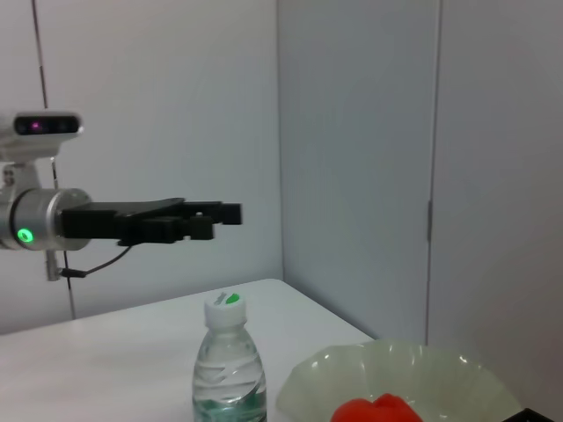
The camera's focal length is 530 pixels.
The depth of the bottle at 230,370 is 16.1 inches.
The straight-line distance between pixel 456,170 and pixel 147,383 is 16.7 inches.
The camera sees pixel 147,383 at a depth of 24.7 inches.
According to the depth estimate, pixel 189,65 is 32.7 inches from the camera.
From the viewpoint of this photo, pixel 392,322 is 27.1 inches away.
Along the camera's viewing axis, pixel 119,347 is 28.3 inches out.
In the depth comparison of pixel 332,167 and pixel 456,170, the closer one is pixel 456,170.
